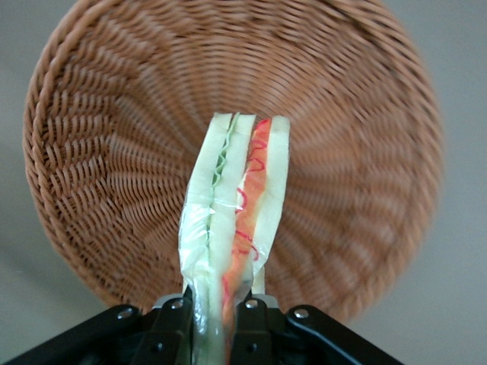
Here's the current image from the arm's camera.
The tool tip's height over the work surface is 11 centimetres.
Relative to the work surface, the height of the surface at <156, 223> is 2 centimetres.
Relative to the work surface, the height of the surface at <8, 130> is 0 centimetres.
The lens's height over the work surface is 25 centimetres.
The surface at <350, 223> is 2 centimetres above the work surface.
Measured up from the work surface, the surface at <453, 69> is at 0 centimetres.
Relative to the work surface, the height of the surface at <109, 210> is 2 centimetres.
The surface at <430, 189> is 5 centimetres above the work surface.
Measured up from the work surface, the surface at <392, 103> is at 4 centimetres.
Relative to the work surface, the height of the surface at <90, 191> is 3 centimetres.
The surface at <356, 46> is 4 centimetres above the work surface.
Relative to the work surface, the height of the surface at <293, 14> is 3 centimetres.
